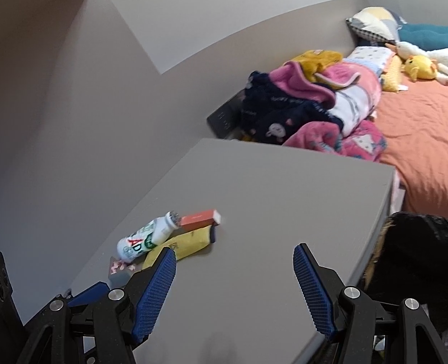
The depth of the bottle near [148, 236] is 364mm.
A straight line from point [163, 331] to point [272, 182] would be 286mm long.
From where the picture was taken, point [272, 182] is about 357mm away.
Measured in 3D, the distance from point [213, 213] to the bottle near [148, 236] is 127mm.
Of the two, point [163, 331] and point [89, 321], the farther is point [163, 331].
From the lens, point [288, 316] is about 196mm away.
The nearer to the camera, of point [213, 213] and point [328, 148], is point [213, 213].
The z-distance from the camera to point [105, 58] is 403mm.
